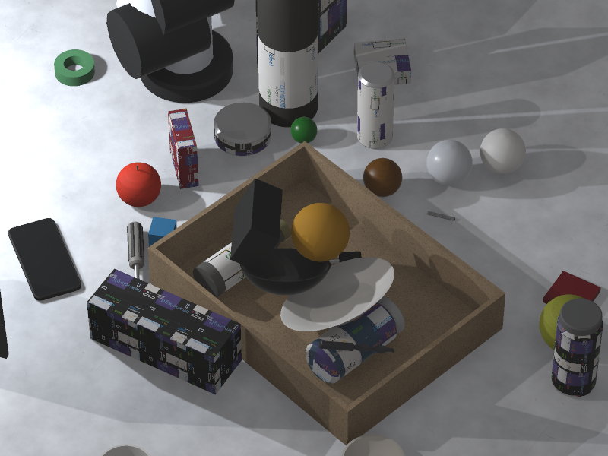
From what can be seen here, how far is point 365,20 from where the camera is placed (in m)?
4.107

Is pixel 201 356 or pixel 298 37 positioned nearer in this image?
pixel 201 356

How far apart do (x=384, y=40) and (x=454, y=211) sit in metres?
0.343

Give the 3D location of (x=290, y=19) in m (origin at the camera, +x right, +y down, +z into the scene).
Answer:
(-0.019, -0.298, 3.790)

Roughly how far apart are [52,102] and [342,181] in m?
0.491

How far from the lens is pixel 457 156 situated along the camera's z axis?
382.5 cm

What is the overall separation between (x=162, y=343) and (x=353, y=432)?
28.8 centimetres

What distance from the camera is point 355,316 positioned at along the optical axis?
11.713 ft

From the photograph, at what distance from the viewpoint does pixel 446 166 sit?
382.4 centimetres

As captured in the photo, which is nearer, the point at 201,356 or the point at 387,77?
the point at 201,356

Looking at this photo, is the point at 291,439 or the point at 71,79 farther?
the point at 71,79

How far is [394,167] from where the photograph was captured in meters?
3.825

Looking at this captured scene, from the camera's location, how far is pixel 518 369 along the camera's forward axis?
363.8 centimetres

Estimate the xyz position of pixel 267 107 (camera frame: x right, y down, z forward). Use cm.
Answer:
(-5.5, -17.9, 394.0)

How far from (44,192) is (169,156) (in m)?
0.193

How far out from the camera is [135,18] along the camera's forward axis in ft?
12.710

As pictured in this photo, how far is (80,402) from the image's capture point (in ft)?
11.816
